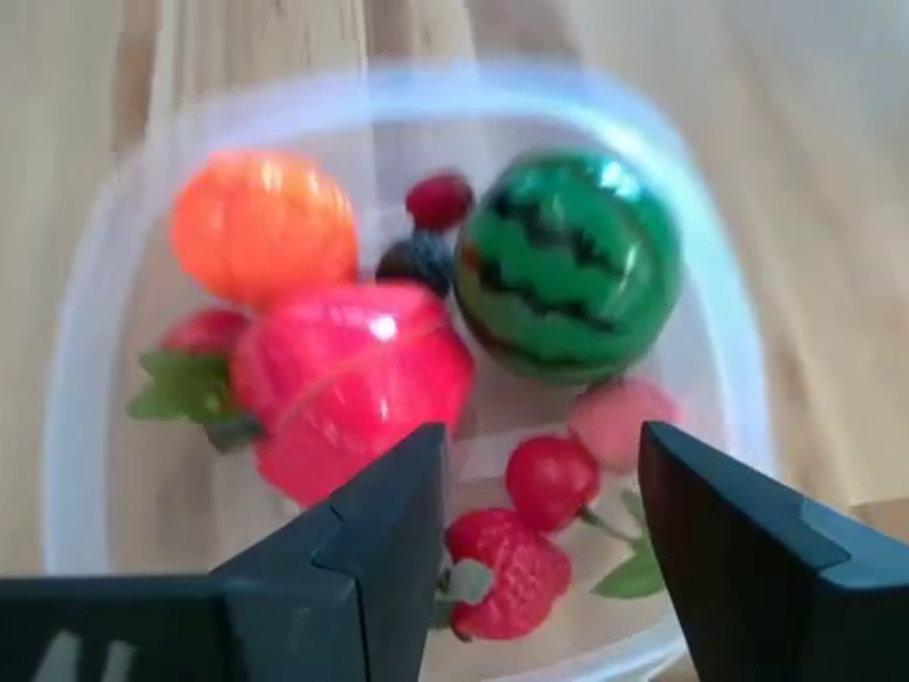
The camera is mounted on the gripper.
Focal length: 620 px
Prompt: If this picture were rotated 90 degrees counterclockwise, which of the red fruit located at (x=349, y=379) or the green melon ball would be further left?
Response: the green melon ball

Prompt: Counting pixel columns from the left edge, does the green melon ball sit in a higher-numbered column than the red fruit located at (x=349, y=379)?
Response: yes

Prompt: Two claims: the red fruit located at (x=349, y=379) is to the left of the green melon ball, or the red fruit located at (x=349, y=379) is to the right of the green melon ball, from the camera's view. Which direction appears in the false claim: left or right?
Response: right

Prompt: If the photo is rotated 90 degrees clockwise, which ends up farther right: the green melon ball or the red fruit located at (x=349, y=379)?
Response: the green melon ball

